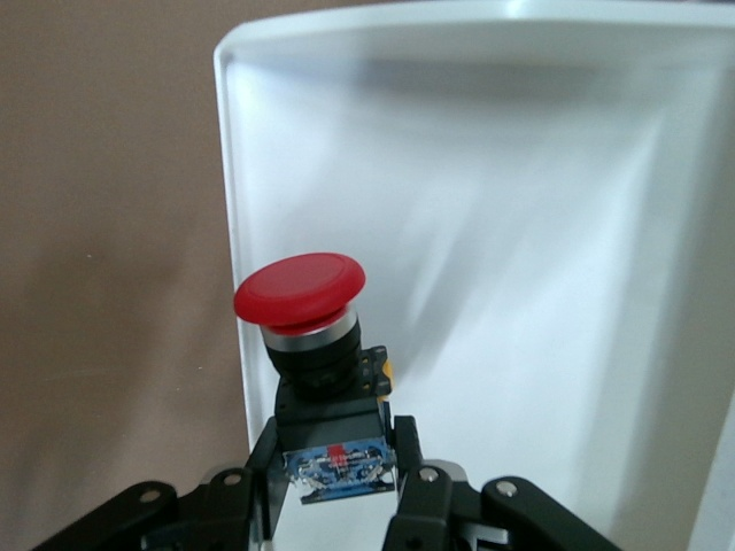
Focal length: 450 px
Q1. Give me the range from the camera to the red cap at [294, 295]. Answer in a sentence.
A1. The distance from the camera to the red cap at [294, 295] is 5.0 inches.

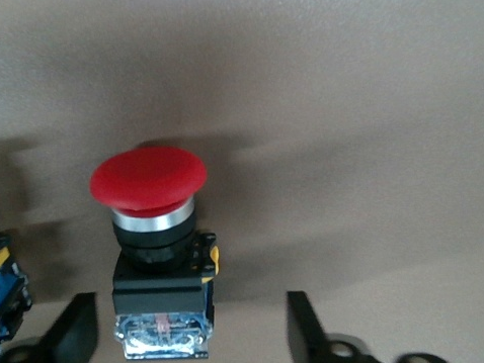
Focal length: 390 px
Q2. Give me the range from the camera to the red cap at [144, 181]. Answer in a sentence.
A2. The distance from the camera to the red cap at [144, 181] is 5.1 inches.

